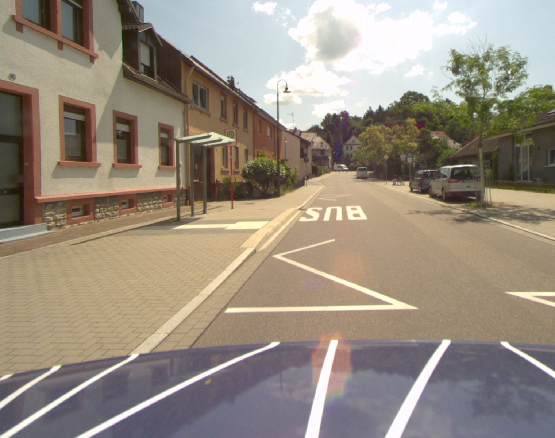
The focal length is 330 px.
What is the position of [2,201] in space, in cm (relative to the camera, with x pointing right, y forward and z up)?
(-601, 866, 49)

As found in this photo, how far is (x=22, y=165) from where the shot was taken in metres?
8.99

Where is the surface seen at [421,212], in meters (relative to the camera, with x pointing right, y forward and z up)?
(6.04, 13.08, 0.25)

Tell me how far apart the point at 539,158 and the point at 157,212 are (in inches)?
1000

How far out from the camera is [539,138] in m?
21.2

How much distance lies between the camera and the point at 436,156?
4260cm

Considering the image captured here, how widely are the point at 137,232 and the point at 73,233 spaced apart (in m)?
1.56

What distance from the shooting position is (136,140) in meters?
13.3

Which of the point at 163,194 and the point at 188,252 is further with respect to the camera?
the point at 163,194

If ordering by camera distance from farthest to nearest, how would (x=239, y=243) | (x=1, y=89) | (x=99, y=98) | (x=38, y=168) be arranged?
(x=99, y=98) → (x=38, y=168) → (x=1, y=89) → (x=239, y=243)

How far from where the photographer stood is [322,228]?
969 cm

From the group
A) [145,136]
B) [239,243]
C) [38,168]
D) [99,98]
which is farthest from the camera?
[145,136]

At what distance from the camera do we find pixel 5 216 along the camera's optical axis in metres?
9.33

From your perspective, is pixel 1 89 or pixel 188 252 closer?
pixel 188 252

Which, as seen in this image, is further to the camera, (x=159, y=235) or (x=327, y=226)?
(x=327, y=226)

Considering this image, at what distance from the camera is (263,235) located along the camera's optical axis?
8473mm

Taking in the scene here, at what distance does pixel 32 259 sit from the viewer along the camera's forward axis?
24.4ft

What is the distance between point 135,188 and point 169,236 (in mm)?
4703

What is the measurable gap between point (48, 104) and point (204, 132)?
915 centimetres

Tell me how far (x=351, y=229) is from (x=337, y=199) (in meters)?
9.82

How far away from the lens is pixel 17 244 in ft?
28.2

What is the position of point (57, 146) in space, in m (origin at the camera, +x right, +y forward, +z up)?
(-5.61, 9.68, 1.97)

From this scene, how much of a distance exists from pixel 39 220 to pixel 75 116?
3094 mm
